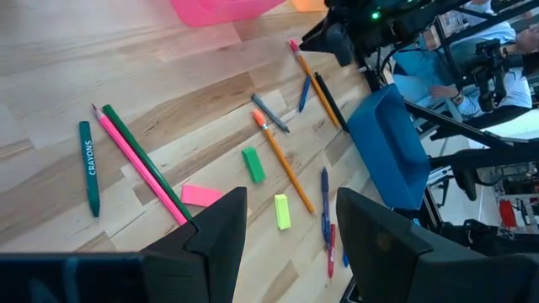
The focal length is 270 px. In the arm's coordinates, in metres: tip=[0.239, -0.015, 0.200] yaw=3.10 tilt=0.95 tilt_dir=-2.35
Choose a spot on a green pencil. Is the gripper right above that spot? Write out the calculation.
Green pencil: pixel (109, 112)
Going straight down, the gripper lands at: (126, 222)
Offset right in the image ≈ -0.032 m
Offset up in the image ≈ 0.106 m
Image right, in the arm's axes = (cos(yaw), sin(yaw)) = (cos(3.10), sin(3.10)) = (-0.999, 0.042)
Image up, in the arm's axes = (-sin(yaw), cos(yaw)) = (-0.042, -0.999)
Move = offset right * image right + offset up * image up = -0.032 * (-0.999, 0.042) + 0.106 * (-0.042, -0.999) = (0.028, -0.107) m
New position = tip + move = (0.239, -0.015) + (0.028, -0.107) = (0.267, -0.122) m
Length of the move = sqrt(0.028^2 + (-0.107)^2) = 0.111 m
Lined up (within 0.02 m)? 0.111 >= 0.02, so no
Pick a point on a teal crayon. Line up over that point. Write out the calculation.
Teal crayon: pixel (87, 143)
Going straight down, the gripper lands at: (126, 222)
Offset right in the image ≈ -0.046 m
Offset up in the image ≈ 0.069 m
Image right, in the arm's axes = (cos(yaw), sin(yaw)) = (cos(3.10), sin(3.10)) = (-0.999, 0.042)
Image up, in the arm's axes = (-sin(yaw), cos(yaw)) = (-0.042, -0.999)
Move = offset right * image right + offset up * image up = -0.046 * (-0.999, 0.042) + 0.069 * (-0.042, -0.999) = (0.043, -0.071) m
New position = tip + move = (0.239, -0.015) + (0.043, -0.071) = (0.282, -0.086) m
Length of the move = sqrt(0.043^2 + (-0.071)^2) = 0.083 m
Lined up before moving (within 0.02 m)? 0.083 >= 0.02, so no
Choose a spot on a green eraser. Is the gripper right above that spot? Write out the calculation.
Green eraser: pixel (251, 159)
Going straight down, the gripper lands at: (126, 222)
Offset right in the image ≈ 0.147 m
Offset up in the image ≈ 0.091 m
Image right, in the arm's axes = (cos(yaw), sin(yaw)) = (cos(3.10), sin(3.10)) = (-0.999, 0.042)
Image up, in the arm's axes = (-sin(yaw), cos(yaw)) = (-0.042, -0.999)
Move = offset right * image right + offset up * image up = 0.147 * (-0.999, 0.042) + 0.091 * (-0.042, -0.999) = (-0.151, -0.085) m
New position = tip + move = (0.239, -0.015) + (-0.151, -0.085) = (0.088, -0.100) m
Length of the move = sqrt((-0.151)^2 + (-0.085)^2) = 0.173 m
Lined up (within 0.02 m)? 0.173 >= 0.02, so no
